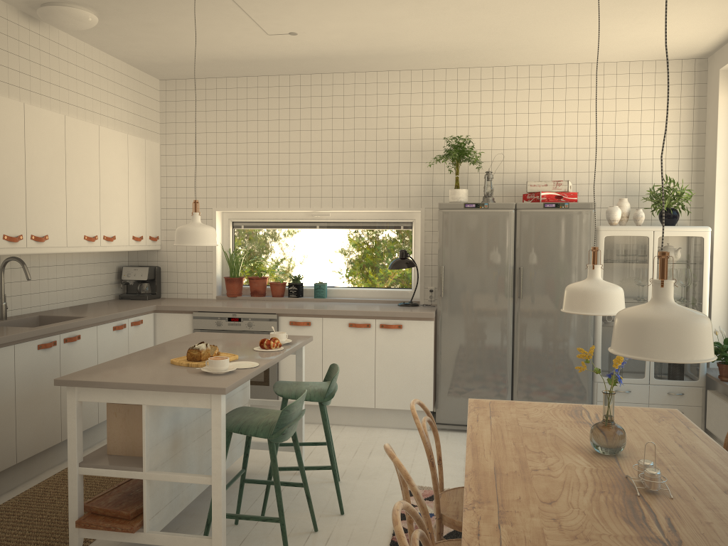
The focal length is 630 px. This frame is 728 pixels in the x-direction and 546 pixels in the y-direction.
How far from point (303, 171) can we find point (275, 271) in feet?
3.12

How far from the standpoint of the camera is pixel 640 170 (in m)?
5.00

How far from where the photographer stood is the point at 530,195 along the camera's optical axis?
4862 millimetres

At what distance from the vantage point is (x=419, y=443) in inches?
180

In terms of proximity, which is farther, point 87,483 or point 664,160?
point 664,160

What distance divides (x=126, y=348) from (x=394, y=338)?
6.67 ft

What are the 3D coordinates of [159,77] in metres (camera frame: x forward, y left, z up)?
(5.60, 1.82, 1.69)

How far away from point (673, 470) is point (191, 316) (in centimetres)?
394

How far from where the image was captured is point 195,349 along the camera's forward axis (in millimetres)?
3065

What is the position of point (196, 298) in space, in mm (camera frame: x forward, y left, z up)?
(5672, 1506, -275)

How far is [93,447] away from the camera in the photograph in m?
4.45

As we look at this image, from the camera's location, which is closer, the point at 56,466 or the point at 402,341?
the point at 56,466

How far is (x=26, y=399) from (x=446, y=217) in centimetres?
305

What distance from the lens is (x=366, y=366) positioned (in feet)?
16.1

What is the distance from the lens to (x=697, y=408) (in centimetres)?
458

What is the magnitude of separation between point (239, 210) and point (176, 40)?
5.11ft

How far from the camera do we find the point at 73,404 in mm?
2782

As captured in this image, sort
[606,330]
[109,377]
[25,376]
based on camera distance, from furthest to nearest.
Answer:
[606,330] → [25,376] → [109,377]

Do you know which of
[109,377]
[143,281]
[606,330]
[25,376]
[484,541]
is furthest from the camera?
[143,281]

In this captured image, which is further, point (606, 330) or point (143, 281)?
point (143, 281)

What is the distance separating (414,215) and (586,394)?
6.62 feet

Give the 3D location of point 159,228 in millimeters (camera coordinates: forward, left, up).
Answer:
(5705, 1850, 360)

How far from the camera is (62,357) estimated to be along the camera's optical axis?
4.04 meters
